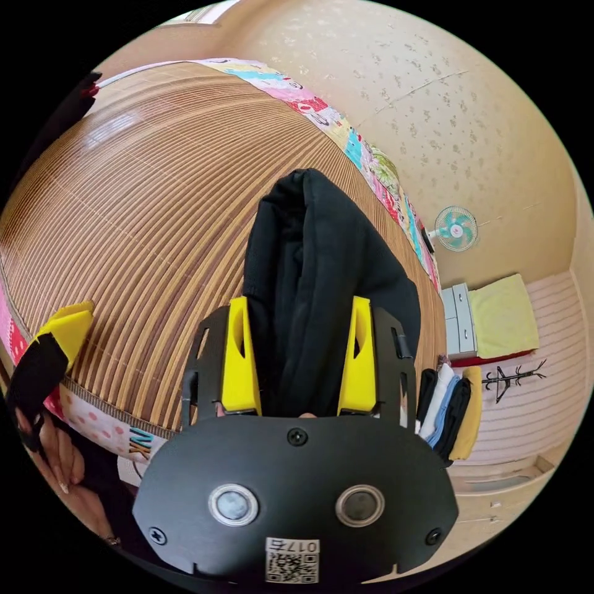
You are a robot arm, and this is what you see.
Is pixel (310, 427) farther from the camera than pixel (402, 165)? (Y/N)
N
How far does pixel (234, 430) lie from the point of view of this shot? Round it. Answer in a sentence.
In this image, the depth of pixel (234, 430) is roughly 5 centimeters.
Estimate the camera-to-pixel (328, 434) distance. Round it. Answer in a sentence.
The range from the camera to pixel (328, 434) is 4 centimeters.
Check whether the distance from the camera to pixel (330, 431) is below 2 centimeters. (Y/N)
N
